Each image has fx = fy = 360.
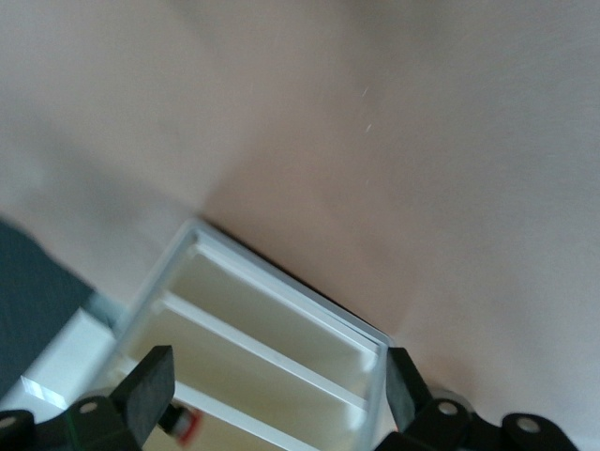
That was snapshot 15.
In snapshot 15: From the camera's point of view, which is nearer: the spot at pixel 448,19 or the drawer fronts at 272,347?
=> The spot at pixel 448,19.
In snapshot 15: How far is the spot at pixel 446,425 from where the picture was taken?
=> 9.8 cm.
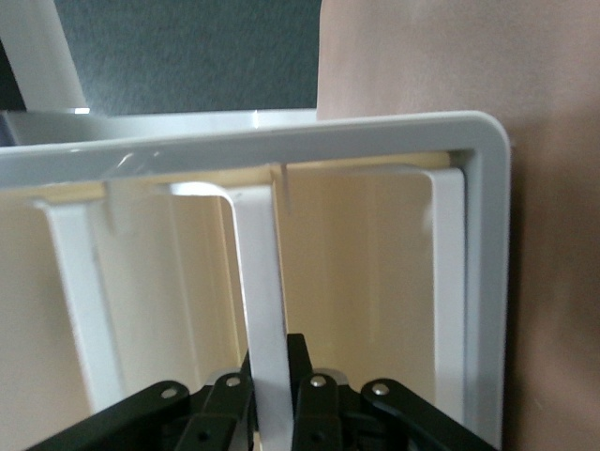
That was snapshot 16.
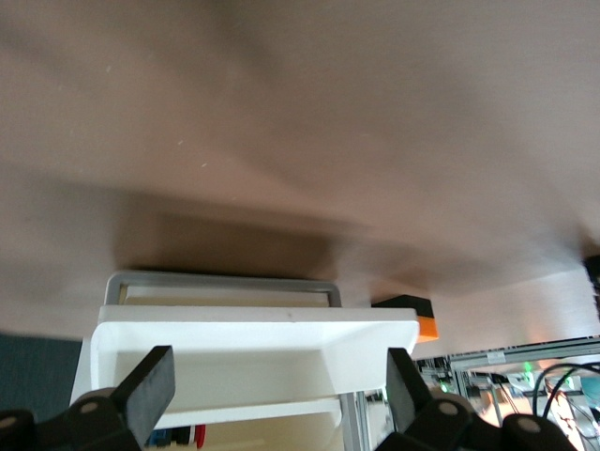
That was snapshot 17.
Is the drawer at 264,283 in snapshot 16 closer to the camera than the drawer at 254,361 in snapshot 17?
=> Yes.
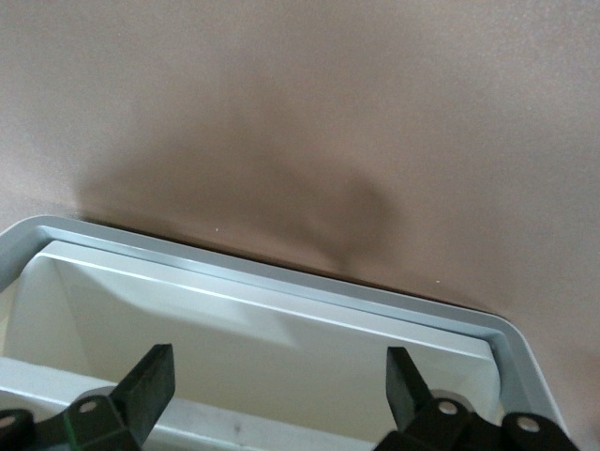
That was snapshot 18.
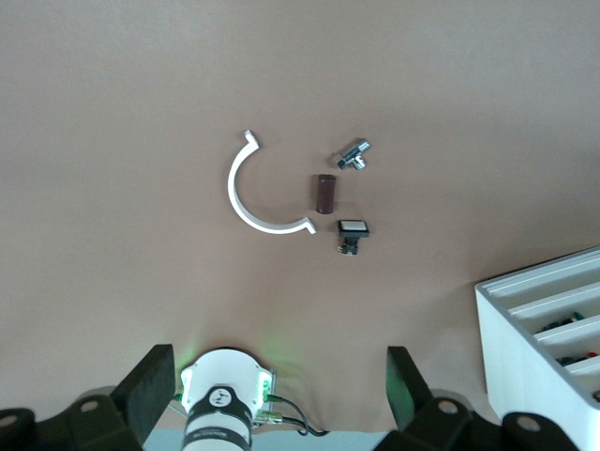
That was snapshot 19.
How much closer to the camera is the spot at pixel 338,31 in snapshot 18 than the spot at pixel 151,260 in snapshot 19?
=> 51.2 cm.
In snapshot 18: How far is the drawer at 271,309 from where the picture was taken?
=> 18.7 cm.
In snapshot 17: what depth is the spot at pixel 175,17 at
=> 15.1 cm.
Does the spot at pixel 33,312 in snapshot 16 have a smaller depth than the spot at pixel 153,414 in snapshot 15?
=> No.
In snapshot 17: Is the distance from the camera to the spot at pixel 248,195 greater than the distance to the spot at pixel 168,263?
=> No.
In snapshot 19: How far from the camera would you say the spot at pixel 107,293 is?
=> 67.2 cm.
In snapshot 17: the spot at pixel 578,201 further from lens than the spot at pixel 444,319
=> No.
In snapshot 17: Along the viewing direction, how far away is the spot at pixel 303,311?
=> 32.1 cm.
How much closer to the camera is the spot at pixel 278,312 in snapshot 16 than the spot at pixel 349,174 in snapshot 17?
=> 14.9 cm.
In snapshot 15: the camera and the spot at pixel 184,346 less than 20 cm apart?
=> No.
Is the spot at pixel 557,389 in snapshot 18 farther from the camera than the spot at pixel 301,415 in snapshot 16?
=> Yes.
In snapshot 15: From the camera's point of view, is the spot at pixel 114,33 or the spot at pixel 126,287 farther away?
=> The spot at pixel 126,287.
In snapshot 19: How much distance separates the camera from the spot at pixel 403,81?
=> 54.9 cm.
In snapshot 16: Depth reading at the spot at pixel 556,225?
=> 11.7 cm.
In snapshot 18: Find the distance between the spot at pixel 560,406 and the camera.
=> 23.6 cm.
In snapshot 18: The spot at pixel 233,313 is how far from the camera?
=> 19.1 cm.
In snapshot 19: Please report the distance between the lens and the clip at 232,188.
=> 58.4 cm.
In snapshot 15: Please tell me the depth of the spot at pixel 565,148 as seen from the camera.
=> 20.4 cm.
